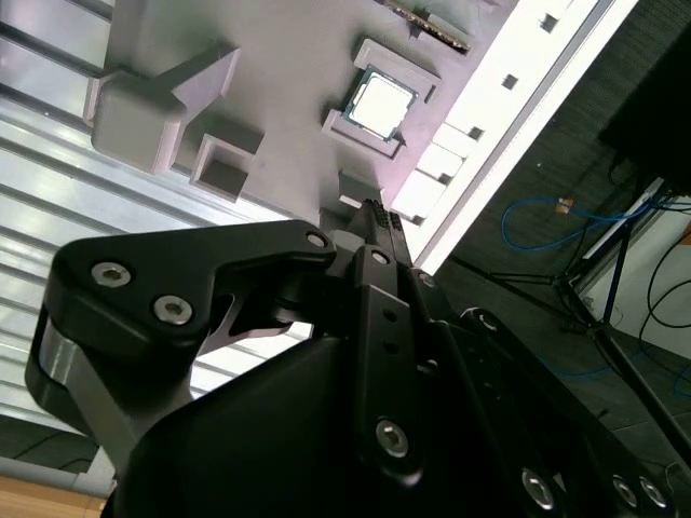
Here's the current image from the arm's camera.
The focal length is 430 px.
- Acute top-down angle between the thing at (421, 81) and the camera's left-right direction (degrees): 28°
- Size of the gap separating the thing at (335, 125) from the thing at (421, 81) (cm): 3 centimeters
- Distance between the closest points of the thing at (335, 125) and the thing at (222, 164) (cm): 4 centimeters
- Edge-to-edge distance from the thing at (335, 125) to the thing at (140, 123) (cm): 6 centimeters
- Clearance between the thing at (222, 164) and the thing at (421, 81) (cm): 8 centimeters
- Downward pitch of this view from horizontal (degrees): 56°
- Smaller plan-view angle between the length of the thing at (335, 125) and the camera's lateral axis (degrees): 26°
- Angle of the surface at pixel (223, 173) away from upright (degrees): 3°
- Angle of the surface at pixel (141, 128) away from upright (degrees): 89°
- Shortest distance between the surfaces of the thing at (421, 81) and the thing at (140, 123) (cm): 7 centimeters
